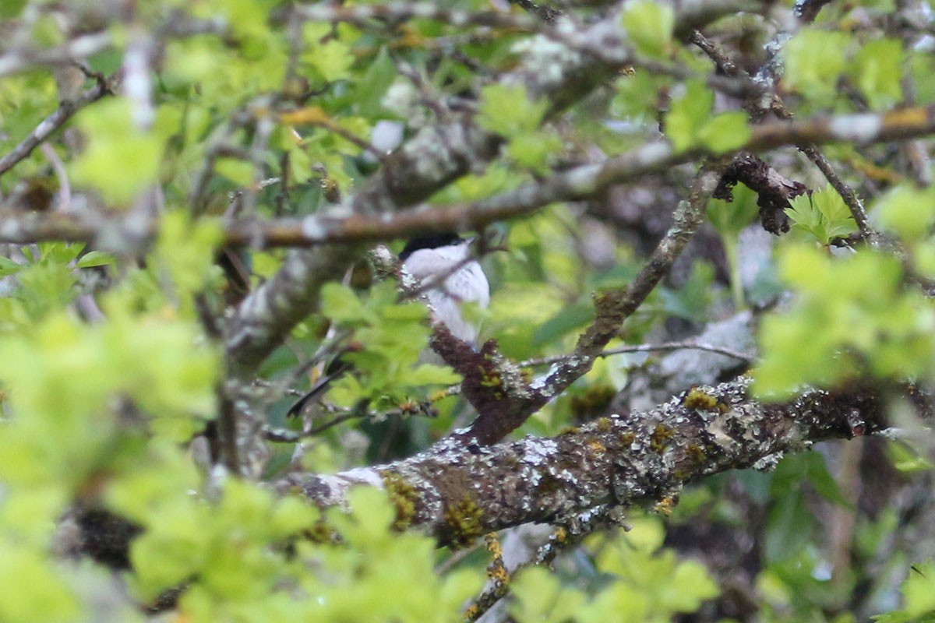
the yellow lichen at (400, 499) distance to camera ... 68cm
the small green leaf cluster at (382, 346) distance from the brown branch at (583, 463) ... 21cm
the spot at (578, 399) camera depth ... 102cm
